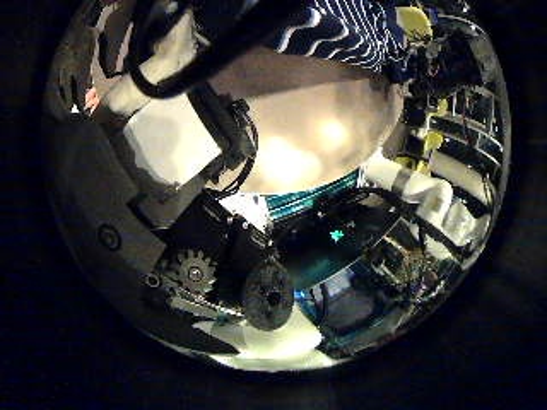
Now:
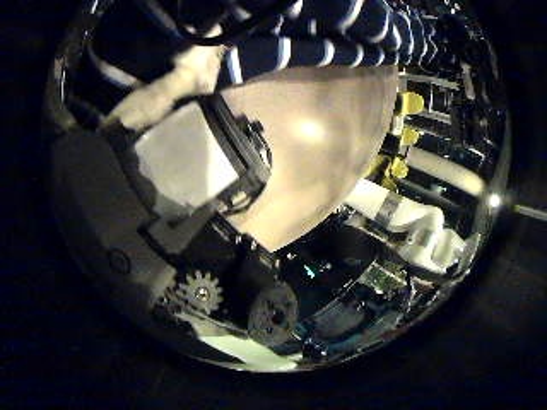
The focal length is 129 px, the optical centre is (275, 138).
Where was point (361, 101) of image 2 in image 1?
[372, 86]
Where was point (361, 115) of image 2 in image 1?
[373, 95]
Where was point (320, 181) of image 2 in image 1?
[347, 134]
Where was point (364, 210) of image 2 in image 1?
[382, 182]
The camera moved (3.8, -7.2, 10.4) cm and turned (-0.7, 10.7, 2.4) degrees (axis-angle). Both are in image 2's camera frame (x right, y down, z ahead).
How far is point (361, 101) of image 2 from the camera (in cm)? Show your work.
In image 1: (372, 86)
Lens distortion: too large to triangulate
Estimated depth ≈ 16.4 cm
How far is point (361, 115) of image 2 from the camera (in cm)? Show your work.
In image 1: (373, 95)
Lens distortion: too large to triangulate
Estimated depth ≈ 17.2 cm
